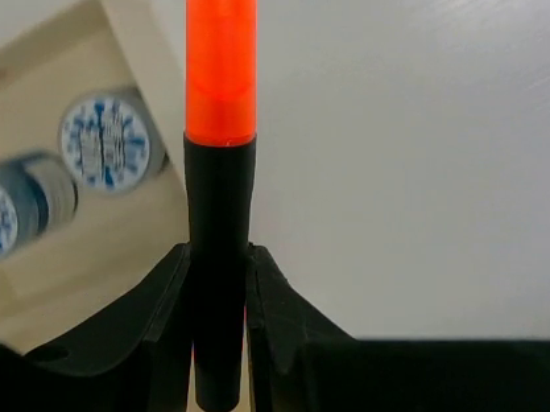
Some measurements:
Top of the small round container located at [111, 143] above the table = 2.9 inches
